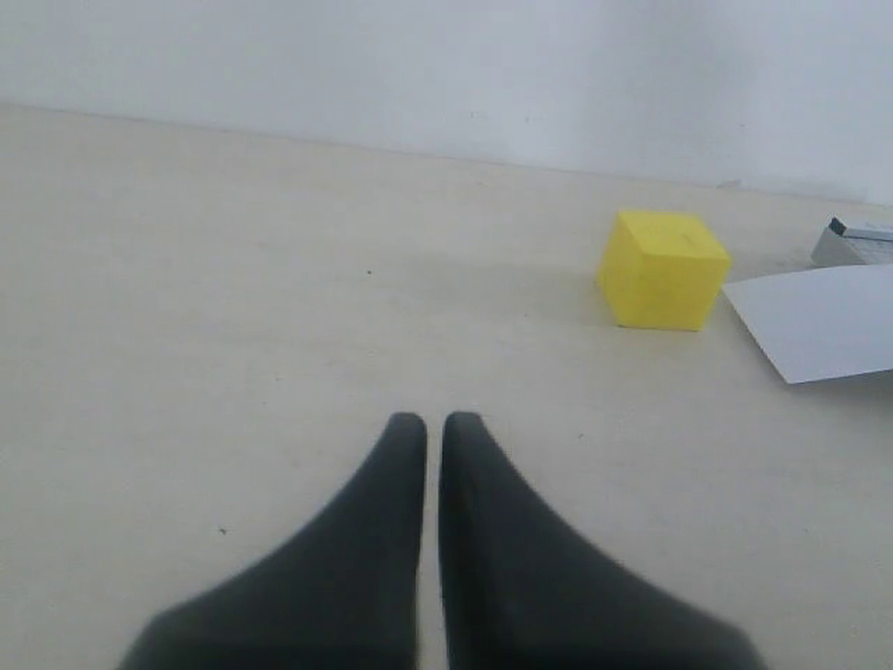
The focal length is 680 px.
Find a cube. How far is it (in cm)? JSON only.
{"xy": [663, 270], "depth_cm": 45.2}
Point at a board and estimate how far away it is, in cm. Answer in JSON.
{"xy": [858, 242], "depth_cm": 56.0}
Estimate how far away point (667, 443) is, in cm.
38.4
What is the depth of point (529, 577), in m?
0.067
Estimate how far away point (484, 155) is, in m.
0.696
